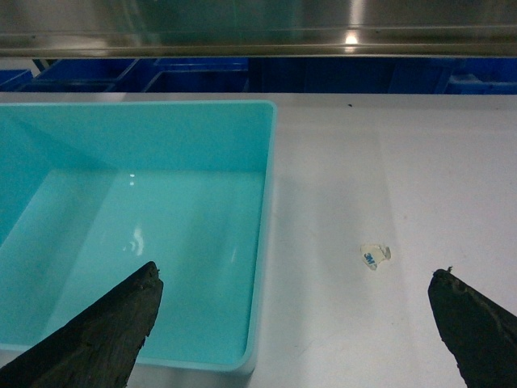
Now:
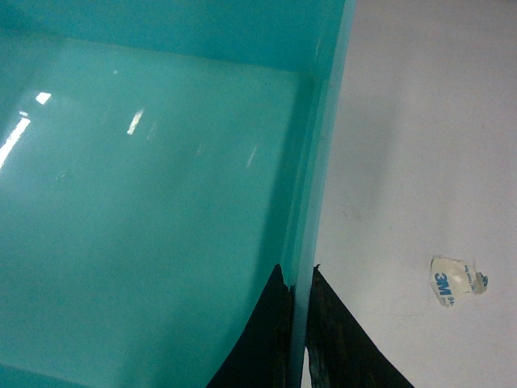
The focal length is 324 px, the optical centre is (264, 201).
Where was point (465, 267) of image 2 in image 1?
[379, 246]
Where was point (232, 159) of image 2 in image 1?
[234, 221]
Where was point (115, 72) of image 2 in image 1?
[154, 189]
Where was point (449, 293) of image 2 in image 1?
[374, 262]
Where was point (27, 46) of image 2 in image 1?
[98, 187]
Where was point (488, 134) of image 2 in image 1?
[375, 176]
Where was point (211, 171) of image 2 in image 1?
[224, 230]
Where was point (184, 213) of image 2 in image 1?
[213, 256]
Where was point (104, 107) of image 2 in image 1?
[152, 209]
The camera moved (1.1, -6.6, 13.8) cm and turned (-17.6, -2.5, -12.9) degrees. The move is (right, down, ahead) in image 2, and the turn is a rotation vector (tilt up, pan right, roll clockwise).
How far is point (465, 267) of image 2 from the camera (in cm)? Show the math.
In image 1: (379, 246)
Lens distortion: small
With the camera's turn undone = (379, 246) rotated by (17.6, 2.5, 12.9) degrees = (392, 173)
Shift in y = 173 - 267 = -94 px
Pixels from centre = 173 - 201 = -28 px
Depth = (focal length × move down - pixels from centre × move ahead) / shift = (324 × (-6.6) - (-28) × 13.8) / (-94) = (-2138.4 - (-386.4)) / (-94) = -1752 / (-94) = 18.6 cm
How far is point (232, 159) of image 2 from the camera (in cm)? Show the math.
In image 1: (234, 221)
Lens distortion: small
With the camera's turn undone = (234, 221) rotated by (17.6, 2.5, 12.9) degrees = (255, 115)
Shift in y = 115 - 159 = -44 px
Pixels from centre = 115 - 201 = -86 px
Depth = (focal length × move down - pixels from centre × move ahead) / shift = (324 × (-6.6) - (-86) × 13.8) / (-44) = (-2138.4 - (-1186.8)) / (-44) = -951.6 / (-44) = 21.6 cm
